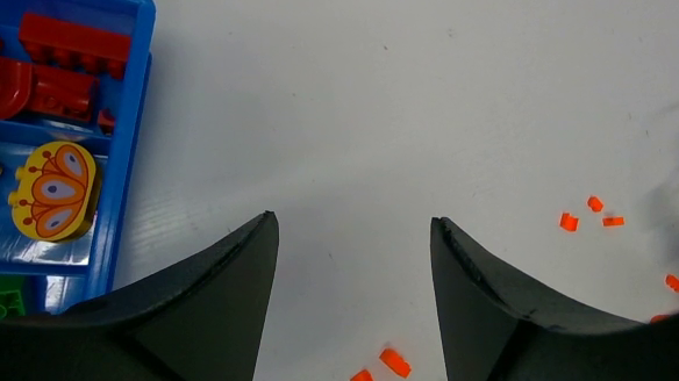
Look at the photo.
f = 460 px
1. How far must the end effector move forward until its tips are level with the blue bin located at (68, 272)? Give it in centimetres.
Something like 5 cm.
2. In the left-right direction, how far is the blue bin from the fingers? Give it in centimetres.
19 cm to the left or so.
